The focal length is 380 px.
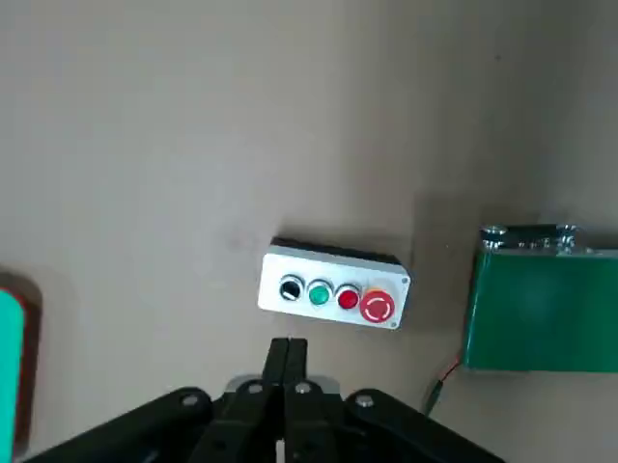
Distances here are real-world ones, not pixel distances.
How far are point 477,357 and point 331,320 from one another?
7.46 inches

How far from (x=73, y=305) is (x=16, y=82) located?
290 mm

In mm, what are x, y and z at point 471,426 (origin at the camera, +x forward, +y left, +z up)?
(565, -245, -289)

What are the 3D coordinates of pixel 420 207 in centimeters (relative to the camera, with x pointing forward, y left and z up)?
(47.4, -13.9, 3.7)

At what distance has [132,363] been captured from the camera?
1.782 ft

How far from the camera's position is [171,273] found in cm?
50.4

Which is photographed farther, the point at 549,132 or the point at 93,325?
the point at 93,325

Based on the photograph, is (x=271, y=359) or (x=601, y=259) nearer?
(x=271, y=359)

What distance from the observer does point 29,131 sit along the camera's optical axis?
455 mm

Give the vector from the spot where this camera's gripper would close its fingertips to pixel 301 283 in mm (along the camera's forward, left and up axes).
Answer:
(273, 2, -2)

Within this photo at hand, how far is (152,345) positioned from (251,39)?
16.89 inches

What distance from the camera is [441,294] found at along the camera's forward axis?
1.657ft

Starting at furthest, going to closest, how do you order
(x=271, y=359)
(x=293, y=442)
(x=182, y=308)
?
(x=182, y=308)
(x=271, y=359)
(x=293, y=442)

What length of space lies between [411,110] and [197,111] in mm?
255

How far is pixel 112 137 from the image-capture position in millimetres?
456

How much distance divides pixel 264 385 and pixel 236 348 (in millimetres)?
448

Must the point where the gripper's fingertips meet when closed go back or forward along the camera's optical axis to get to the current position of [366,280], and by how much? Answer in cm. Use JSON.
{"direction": "forward", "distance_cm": 27.5}

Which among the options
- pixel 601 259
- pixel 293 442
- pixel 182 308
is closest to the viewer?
pixel 293 442

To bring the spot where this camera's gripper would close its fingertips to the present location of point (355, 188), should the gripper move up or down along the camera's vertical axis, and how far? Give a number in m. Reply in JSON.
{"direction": "up", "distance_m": 0.111}

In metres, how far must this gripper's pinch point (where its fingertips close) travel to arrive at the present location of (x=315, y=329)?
0.38

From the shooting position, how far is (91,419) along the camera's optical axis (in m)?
0.57

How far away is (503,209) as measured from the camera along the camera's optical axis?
472 mm

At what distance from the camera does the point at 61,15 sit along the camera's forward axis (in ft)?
1.38

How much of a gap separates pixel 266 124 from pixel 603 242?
0.46 metres

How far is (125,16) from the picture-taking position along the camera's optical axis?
0.42m

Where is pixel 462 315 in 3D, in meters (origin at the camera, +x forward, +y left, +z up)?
(0.514, -0.208, -0.109)

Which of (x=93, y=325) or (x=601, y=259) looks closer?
(x=601, y=259)
